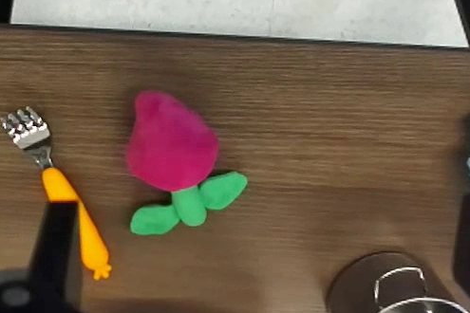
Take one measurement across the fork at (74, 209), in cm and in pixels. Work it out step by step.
Physical size ≈ 14.4 cm
Endpoints: (16, 111), (110, 270)
Apparent size = √((110 − 16)² + (270 − 111)²) = 185 px
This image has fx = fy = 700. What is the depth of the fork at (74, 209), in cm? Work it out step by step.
Depth = focal length × physical size ÷ apparent size = 700 × 14.4 ÷ 185 = 54.5 cm
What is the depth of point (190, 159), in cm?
46.0
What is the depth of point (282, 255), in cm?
54.1
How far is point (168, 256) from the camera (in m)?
0.541
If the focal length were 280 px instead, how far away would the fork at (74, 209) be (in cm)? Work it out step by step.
Depth = focal length × physical size ÷ apparent size = 280 × 14.4 ÷ 185 = 21.8 cm
